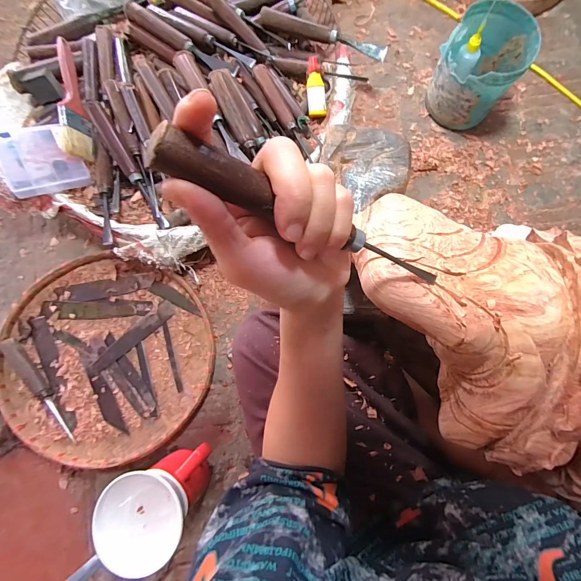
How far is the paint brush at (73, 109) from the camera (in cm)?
42.6
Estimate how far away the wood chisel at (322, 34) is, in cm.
45.0
